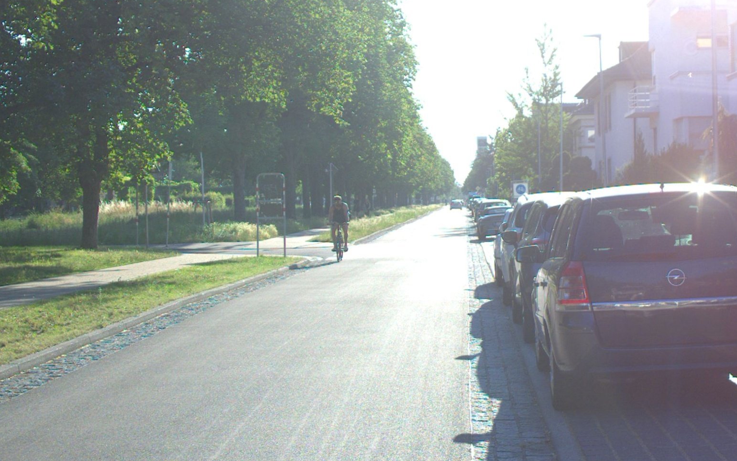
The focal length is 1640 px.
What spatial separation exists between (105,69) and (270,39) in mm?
4312

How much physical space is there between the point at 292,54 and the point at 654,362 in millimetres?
29353

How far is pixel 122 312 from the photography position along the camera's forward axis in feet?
73.6

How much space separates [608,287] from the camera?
1136 centimetres

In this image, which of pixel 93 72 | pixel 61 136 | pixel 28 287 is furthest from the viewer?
pixel 61 136

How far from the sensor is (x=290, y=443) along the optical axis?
35.3 ft

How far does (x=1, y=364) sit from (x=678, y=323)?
7.19 metres

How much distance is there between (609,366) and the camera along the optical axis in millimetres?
11301

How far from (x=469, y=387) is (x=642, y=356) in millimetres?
2776

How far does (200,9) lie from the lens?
40516mm

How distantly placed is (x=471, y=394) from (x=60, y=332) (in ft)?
25.5

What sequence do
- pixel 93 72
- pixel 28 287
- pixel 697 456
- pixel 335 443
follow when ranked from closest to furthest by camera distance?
pixel 697 456
pixel 335 443
pixel 28 287
pixel 93 72

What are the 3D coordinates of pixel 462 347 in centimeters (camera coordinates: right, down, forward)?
(101, 124, 1757)

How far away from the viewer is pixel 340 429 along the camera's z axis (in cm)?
1143

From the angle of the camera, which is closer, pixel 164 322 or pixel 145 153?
pixel 164 322

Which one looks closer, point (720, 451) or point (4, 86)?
point (720, 451)

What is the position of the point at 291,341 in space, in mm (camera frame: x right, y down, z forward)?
(-855, 1221, 18123)

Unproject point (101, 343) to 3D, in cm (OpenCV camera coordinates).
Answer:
(-305, 128, 1877)

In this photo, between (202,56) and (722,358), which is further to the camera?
(202,56)

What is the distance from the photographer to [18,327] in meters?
19.9

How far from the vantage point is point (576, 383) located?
1186cm

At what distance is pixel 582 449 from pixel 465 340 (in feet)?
26.4

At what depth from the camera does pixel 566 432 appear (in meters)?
11.2
